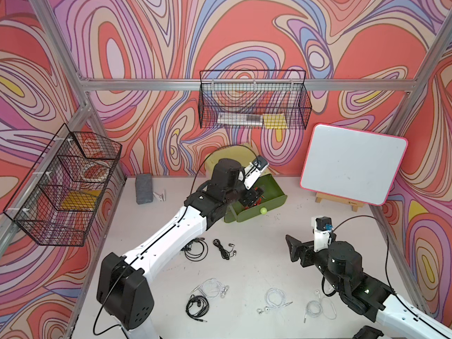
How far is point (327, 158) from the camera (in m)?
1.025
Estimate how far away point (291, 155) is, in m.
1.182
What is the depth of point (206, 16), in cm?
77.8
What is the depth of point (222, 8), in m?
0.762
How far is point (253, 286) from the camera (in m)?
0.895
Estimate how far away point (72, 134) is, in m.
0.827
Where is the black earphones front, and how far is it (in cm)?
(197, 306), 84.4 cm
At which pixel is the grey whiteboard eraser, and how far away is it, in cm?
(143, 182), 116.6 cm
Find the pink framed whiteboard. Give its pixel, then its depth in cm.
(357, 167), 101.0 cm
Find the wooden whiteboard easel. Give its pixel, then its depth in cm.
(354, 204), 106.8 cm
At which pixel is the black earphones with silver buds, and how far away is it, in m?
(226, 255), 0.953 m
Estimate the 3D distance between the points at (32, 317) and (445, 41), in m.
1.459
